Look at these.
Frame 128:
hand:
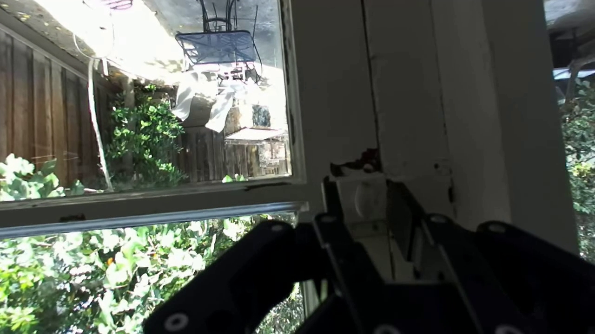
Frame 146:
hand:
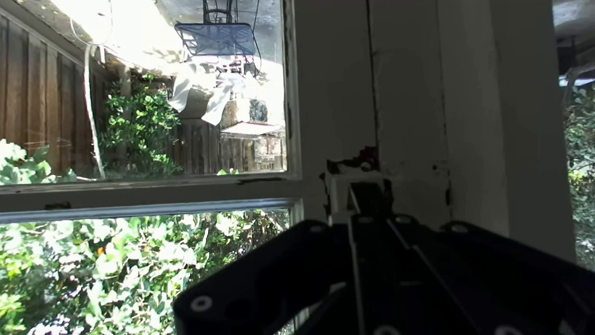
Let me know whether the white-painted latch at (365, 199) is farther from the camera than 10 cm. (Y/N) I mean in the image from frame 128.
Y.
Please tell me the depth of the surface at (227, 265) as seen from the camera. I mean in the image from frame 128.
The range from the camera to the surface at (227, 265) is 9.9 cm.
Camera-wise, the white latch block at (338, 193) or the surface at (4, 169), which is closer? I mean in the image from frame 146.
Of the white latch block at (338, 193) and the surface at (4, 169), nearest the camera position is the white latch block at (338, 193).
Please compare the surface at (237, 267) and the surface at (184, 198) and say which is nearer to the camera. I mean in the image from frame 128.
Checking the surface at (237, 267) against the surface at (184, 198), the one with less depth is the surface at (237, 267).
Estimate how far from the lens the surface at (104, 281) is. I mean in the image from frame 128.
In camera coordinates, the surface at (104, 281) has a depth of 271.4 cm.
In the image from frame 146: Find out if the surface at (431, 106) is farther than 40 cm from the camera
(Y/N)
N.
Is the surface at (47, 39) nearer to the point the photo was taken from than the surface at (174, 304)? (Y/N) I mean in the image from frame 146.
N.
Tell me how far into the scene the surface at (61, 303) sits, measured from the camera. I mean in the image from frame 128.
In camera coordinates, the surface at (61, 303) has a depth of 268.2 cm.
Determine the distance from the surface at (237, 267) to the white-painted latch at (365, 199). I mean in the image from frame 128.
The real-world distance between the surface at (237, 267) and the white-painted latch at (365, 199) is approximately 11.5 cm.
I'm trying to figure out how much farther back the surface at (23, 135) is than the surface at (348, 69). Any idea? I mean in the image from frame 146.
Relative to the camera, the surface at (23, 135) is deeper than the surface at (348, 69) by 330.3 cm.
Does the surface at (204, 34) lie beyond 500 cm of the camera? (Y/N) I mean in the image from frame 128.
N.
